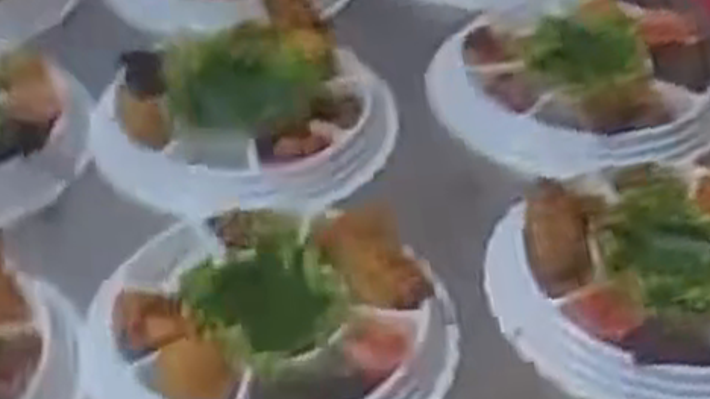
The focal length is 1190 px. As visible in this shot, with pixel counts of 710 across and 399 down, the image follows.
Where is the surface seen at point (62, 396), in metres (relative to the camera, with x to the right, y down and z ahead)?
(-0.175, 0.118, 0.702)

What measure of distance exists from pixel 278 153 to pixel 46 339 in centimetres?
24.8

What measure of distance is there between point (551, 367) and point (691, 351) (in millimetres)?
84

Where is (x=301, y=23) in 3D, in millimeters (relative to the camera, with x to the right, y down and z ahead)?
(-46, -149, 1025)

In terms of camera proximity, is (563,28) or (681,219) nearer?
(681,219)

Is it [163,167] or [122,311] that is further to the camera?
[163,167]

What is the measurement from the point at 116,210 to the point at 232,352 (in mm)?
220

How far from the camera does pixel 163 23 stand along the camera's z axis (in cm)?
108.7

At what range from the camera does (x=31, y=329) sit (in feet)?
2.36

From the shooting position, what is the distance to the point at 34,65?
36.25 inches

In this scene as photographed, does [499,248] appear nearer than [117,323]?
No

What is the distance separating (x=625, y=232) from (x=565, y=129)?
13.6 centimetres

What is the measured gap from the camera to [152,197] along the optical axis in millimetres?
878

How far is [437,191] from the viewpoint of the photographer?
894mm

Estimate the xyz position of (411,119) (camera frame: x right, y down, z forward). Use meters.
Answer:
(0.043, -0.061, 0.925)

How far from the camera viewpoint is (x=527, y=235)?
78.6cm

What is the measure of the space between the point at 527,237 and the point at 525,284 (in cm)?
3.6

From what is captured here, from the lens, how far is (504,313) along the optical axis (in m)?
0.77

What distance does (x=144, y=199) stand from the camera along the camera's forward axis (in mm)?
879

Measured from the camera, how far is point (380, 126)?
3.005ft

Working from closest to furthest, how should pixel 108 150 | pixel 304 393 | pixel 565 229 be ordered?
pixel 304 393
pixel 565 229
pixel 108 150

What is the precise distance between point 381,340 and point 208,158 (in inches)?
9.14

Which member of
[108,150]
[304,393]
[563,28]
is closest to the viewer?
[304,393]
